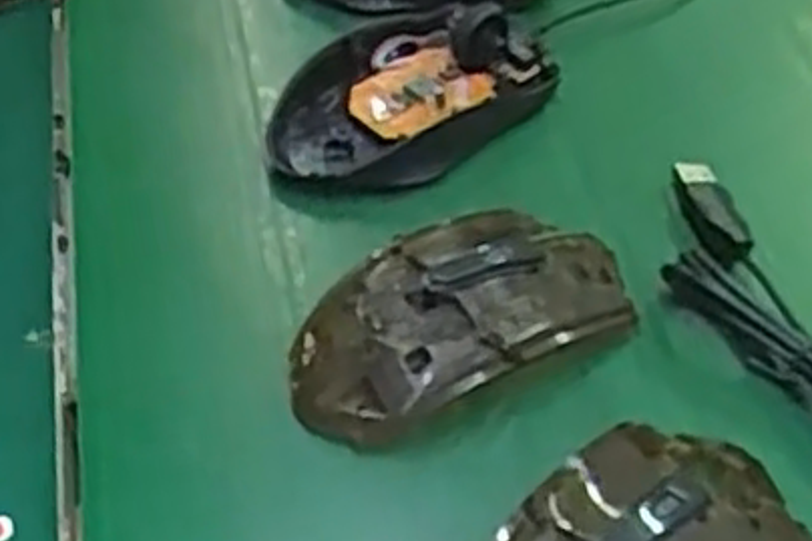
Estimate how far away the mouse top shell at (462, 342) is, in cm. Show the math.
Edges: (290, 406), (609, 247)
Real size ≈ 10.6 cm
Apparent size = sqrt((609 - 290)^2 + (406 - 247)^2) = 356 px
Focal length ≈ 1300 px
Distance = focal length * real size / apparent size = 1300 * 10.6 / 356 = 38.7 cm
